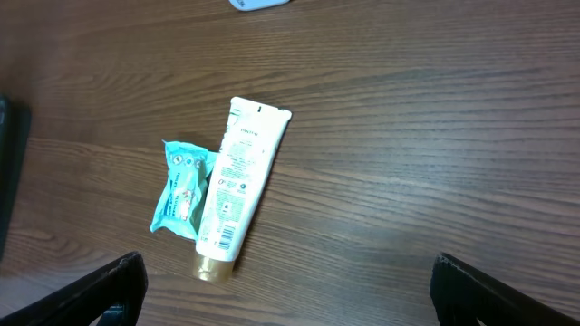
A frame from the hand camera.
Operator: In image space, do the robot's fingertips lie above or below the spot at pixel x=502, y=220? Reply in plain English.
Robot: The robot's fingertips appear below the spot at pixel x=502, y=220 in the photo.
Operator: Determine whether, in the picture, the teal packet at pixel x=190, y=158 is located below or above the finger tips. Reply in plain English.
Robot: The teal packet at pixel x=190, y=158 appears above the finger tips in the picture.
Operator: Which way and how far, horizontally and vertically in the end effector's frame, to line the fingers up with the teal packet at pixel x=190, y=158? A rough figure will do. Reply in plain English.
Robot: The in-plane displacement from the gripper axis to the teal packet at pixel x=190, y=158 amounts to 12 cm left and 8 cm down.
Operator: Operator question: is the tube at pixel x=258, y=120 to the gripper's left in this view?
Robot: yes
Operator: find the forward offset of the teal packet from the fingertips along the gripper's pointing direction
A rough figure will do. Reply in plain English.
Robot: Depth-wise, along the approach, the teal packet lies in front of the fingers by 27 cm.
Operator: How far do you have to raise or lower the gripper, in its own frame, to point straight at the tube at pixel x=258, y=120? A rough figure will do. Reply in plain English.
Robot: The gripper's vertical error to the tube at pixel x=258, y=120, expressed in its own frame, is 3 cm down.
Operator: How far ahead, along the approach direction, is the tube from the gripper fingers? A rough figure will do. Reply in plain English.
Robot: The axial distance from the jaws to the tube is 27 cm.
